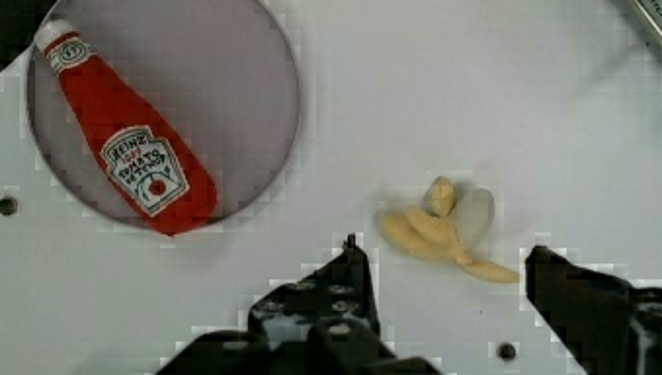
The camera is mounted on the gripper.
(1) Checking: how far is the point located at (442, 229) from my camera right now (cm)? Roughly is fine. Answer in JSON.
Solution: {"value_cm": 54}
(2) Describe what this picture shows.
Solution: Black gripper fingers reach over a white surface toward a small pile of yellow and pale grey pieces, with a red Heinz tomato ketchup bottle lying on a round greyish plate at the upper left.
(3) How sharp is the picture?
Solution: Low resolution and slightly blurry
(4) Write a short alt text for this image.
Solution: Robot gripper above a white surface with tabletop objects
